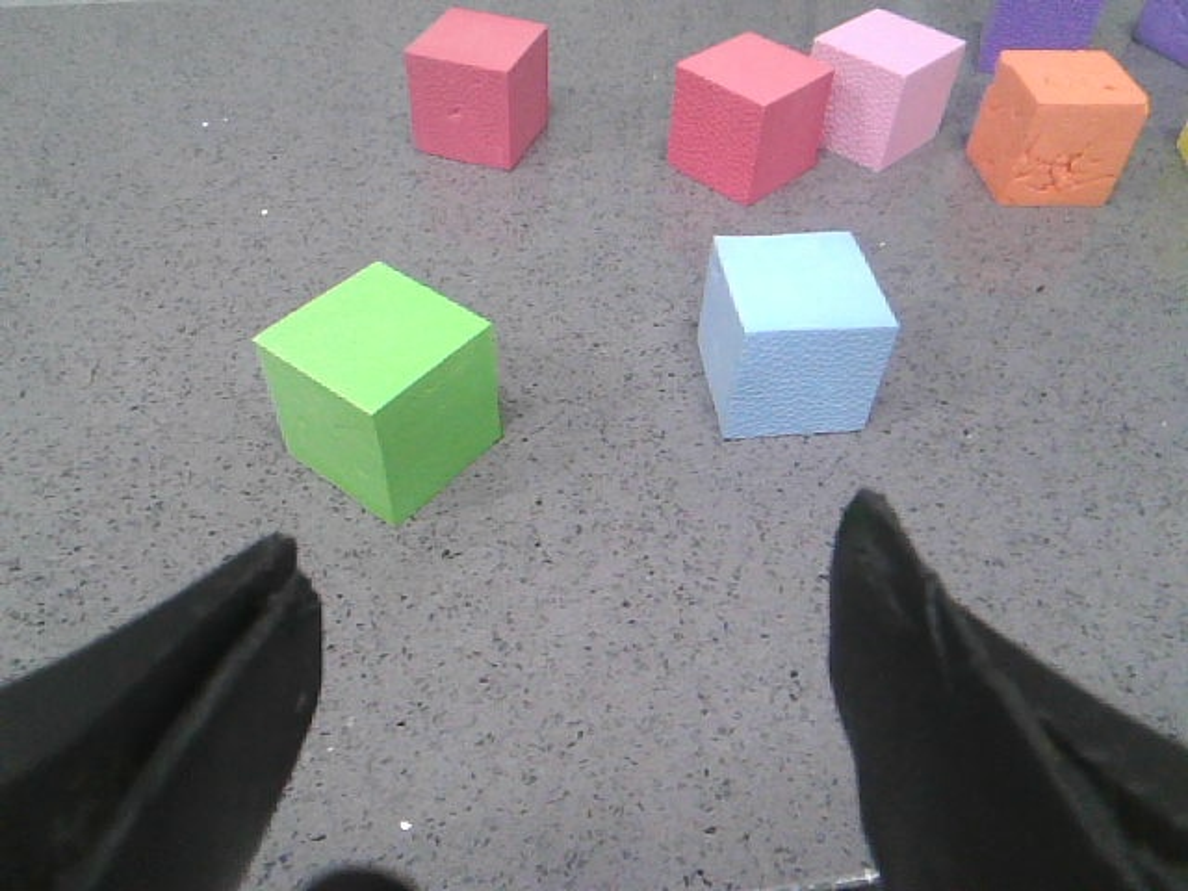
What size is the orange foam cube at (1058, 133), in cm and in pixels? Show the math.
Physical span ≈ 8.0 cm
Edges: (1058, 51), (1058, 203)
Span in the image = 203 - 51 = 152 px
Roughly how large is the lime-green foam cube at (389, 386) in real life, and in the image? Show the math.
Physical span ≈ 8.4 cm
Edges: (313, 301), (462, 468)
Span in the image = sqrt((462 - 313)^2 + (468 - 301)^2) = 224 px
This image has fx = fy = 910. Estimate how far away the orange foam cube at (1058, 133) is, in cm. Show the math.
Depth = focal length * physical span / span in the image = 910 * 8.0 / 152 = 47.9 cm
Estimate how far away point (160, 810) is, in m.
0.07
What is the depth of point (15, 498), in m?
0.35
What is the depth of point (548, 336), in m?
0.42
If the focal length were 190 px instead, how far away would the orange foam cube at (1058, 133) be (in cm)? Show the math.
Depth = focal length * physical span / span in the image = 190 * 8.0 / 152 = 10.0 cm
